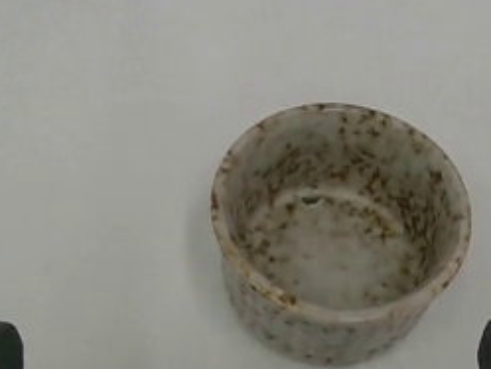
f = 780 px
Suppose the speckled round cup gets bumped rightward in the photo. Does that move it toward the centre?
no
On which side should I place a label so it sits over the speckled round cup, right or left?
right
